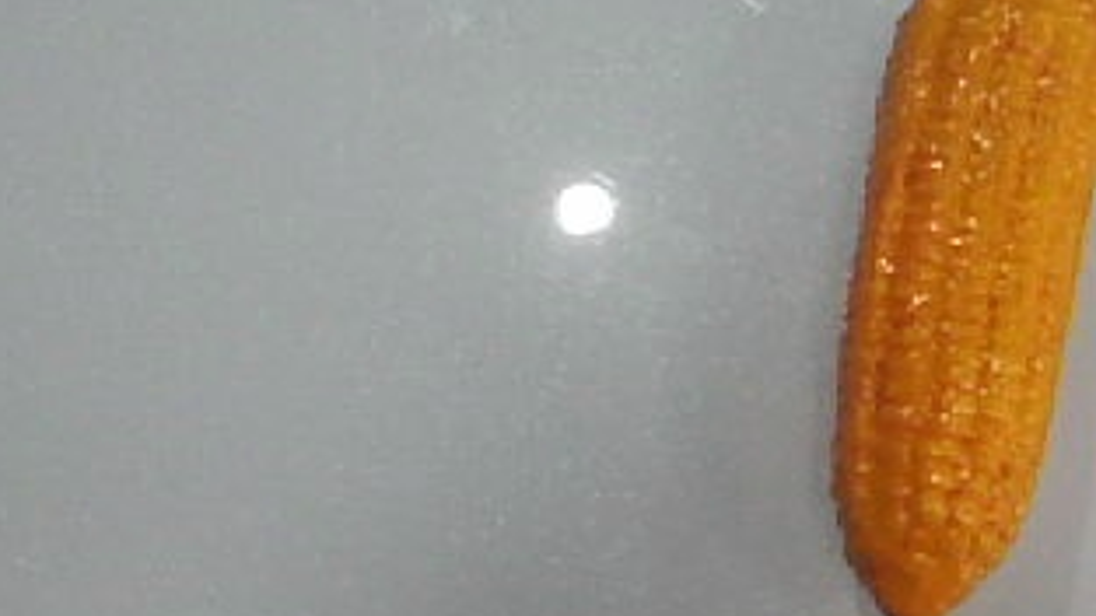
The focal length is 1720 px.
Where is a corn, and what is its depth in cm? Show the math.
Position in the image: (1003, 85)
Edge pixels: (854, 265), (1070, 309)
Size in pixels = √((1070 − 854)² + (309 − 265)²) = 220 px
Physical size ≈ 4.1 cm
Depth = focal length × physical size ÷ size in pixels = 1720 × 4.1 ÷ 220 = 32.1 cm
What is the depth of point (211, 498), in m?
0.337
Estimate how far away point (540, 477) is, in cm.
34.0
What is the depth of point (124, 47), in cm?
38.0
